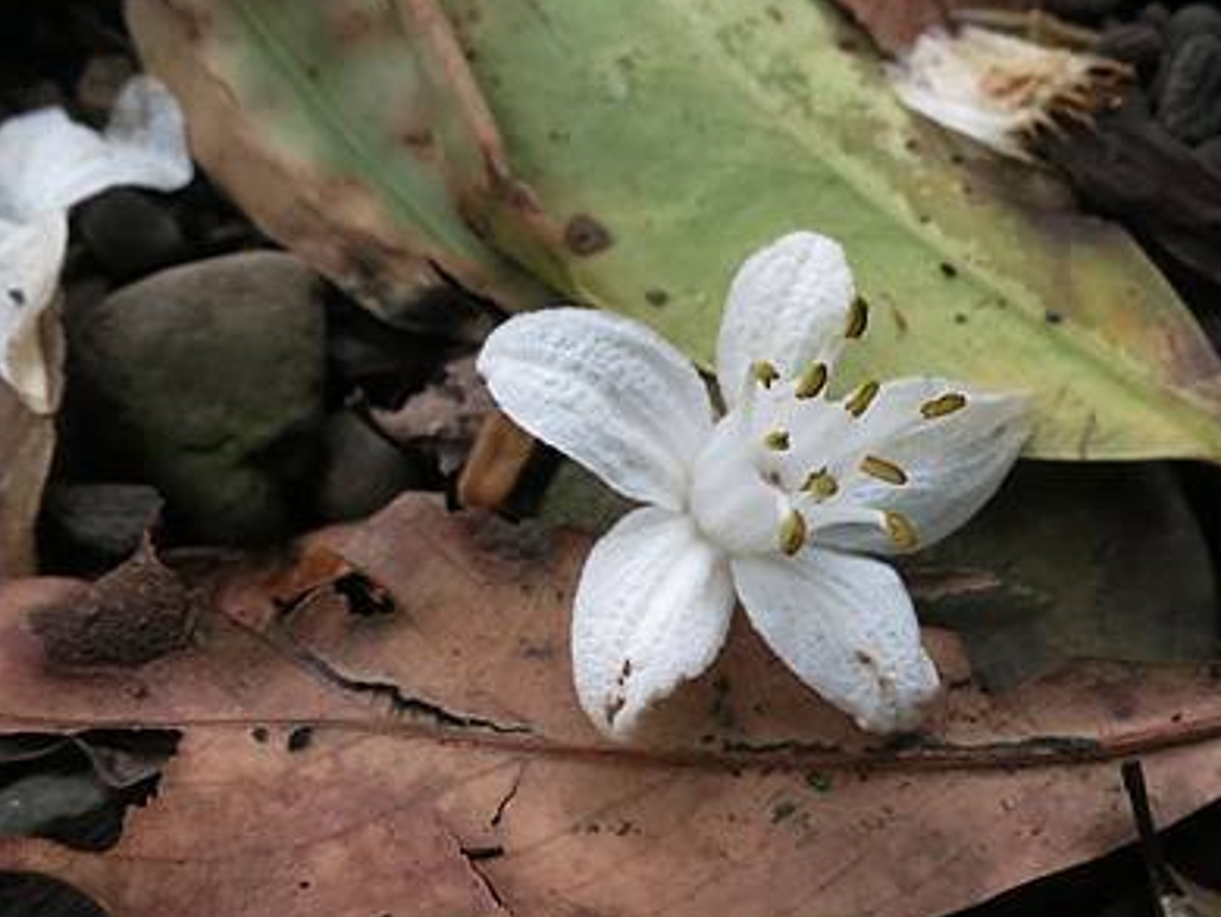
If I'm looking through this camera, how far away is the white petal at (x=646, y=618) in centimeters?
Roughly 17.2 centimeters
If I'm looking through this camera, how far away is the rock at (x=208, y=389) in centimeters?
Roughly 19.1 centimeters
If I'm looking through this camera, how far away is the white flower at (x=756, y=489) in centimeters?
Roughly 17.5 centimeters
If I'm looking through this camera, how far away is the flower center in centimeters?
Roughly 17.7 centimeters
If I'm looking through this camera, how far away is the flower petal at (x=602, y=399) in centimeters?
Roughly 17.6 centimeters
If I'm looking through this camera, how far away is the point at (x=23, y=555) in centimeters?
Roughly 18.5 centimeters
